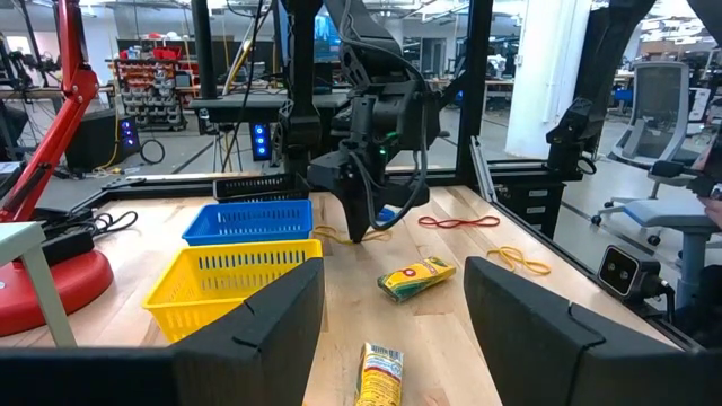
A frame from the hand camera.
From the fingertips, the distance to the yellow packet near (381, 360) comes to 20.5 cm.
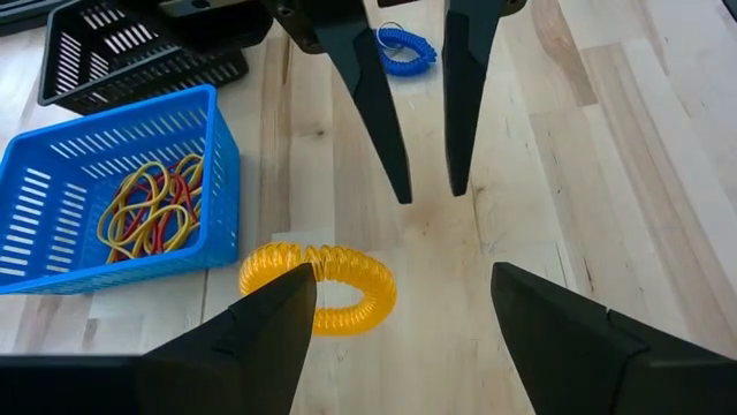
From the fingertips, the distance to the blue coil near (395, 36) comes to 23.1 cm.
